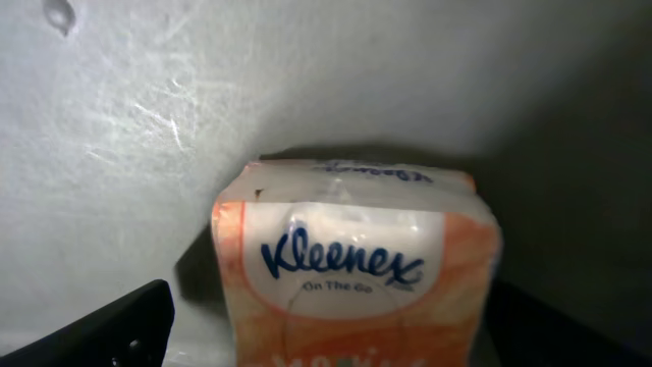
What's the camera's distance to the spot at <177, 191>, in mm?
Depth: 86 mm.

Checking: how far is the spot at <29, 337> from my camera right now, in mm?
The depth is 109 mm.

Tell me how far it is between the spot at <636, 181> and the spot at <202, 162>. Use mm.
About 106 mm, straight-line.

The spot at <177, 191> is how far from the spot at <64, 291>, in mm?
My estimate is 55 mm.

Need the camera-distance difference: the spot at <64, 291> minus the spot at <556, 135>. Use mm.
Roughly 26 mm farther from the camera.

